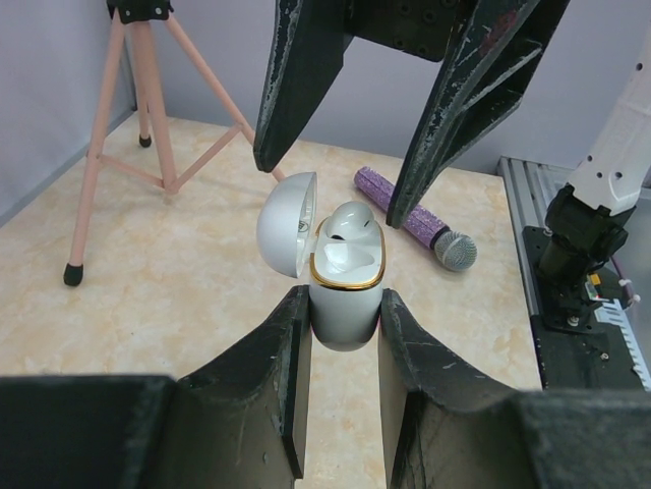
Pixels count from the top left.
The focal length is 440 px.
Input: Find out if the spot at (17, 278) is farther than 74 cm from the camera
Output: Nope
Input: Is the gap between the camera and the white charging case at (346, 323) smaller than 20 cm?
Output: Yep
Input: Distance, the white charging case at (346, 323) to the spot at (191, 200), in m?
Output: 0.591 m
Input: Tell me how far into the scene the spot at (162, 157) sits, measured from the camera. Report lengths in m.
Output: 0.598 m
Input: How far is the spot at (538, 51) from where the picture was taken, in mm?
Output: 146 mm
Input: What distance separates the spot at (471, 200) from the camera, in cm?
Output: 73.2 cm
